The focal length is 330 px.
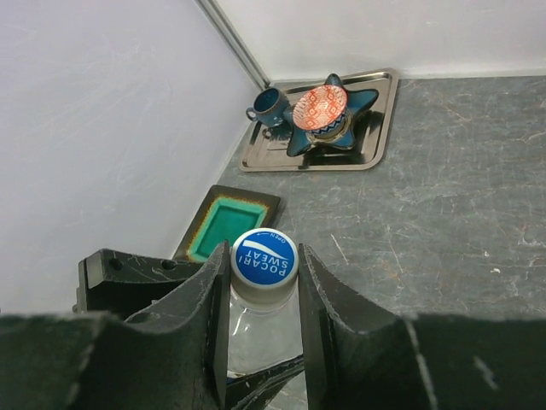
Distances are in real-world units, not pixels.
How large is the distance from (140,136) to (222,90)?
26.2 centimetres

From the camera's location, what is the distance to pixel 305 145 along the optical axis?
70.4cm

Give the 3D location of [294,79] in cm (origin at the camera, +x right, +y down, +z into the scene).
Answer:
(6.3, -34.1, 89.6)

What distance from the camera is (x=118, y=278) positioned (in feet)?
0.596

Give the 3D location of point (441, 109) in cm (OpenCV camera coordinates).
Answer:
(31.5, -17.7, 61.2)

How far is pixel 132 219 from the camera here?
2.480ft

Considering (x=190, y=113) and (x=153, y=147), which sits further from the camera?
(x=190, y=113)

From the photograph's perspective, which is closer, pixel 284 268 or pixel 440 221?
pixel 284 268

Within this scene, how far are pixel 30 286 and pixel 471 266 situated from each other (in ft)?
2.487

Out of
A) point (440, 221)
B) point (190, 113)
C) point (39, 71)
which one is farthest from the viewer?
point (190, 113)

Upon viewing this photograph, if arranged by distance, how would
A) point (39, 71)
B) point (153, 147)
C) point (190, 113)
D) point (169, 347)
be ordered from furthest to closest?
1. point (190, 113)
2. point (153, 147)
3. point (39, 71)
4. point (169, 347)

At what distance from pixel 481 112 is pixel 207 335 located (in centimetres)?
67.3

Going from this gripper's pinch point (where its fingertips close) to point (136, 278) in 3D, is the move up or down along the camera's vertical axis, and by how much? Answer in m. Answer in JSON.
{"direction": "down", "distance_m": 0.021}

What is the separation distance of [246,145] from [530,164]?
0.576 meters

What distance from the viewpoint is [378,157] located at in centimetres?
62.1

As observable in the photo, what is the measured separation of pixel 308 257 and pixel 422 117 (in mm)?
599

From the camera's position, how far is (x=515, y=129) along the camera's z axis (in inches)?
20.77

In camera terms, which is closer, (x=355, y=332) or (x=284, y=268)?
(x=355, y=332)

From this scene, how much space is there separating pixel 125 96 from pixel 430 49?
61.7cm

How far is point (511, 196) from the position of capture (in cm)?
48.4

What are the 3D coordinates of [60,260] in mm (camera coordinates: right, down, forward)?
(-418, 108, 656)

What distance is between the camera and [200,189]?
0.877m

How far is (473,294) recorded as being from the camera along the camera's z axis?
451mm

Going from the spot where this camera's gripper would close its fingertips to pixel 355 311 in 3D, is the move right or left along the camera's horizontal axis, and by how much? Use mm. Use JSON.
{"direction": "right", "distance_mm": 22}

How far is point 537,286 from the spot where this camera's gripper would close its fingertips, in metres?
0.444

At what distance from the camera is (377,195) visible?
0.595 meters

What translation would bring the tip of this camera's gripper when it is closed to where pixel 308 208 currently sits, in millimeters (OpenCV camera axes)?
(75, -15, 507)
